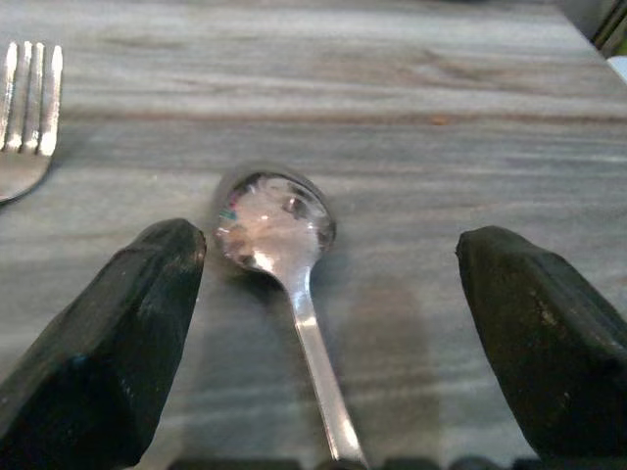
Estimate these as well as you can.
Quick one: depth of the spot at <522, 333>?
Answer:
71mm
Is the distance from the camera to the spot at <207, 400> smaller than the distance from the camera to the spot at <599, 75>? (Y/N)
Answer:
Y
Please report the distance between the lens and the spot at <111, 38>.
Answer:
226mm
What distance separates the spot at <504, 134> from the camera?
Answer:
189mm
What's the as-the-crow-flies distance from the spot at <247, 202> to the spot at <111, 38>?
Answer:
166mm
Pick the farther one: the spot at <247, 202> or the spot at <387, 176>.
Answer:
the spot at <387, 176>
